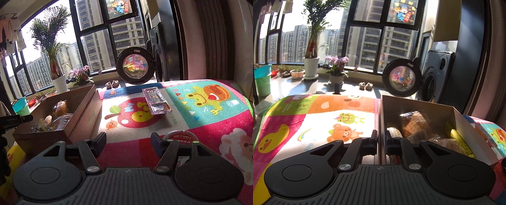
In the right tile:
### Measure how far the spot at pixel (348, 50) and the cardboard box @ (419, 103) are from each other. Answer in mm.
Estimated: 2279 mm.

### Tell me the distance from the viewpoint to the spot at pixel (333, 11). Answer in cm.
It's 168.6 cm away.

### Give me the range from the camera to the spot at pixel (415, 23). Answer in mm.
Estimated at 1561 mm.

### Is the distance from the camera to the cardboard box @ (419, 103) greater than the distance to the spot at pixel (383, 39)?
nope

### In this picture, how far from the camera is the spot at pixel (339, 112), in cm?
It's about 29.5 cm away.

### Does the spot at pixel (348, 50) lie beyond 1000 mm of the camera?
yep

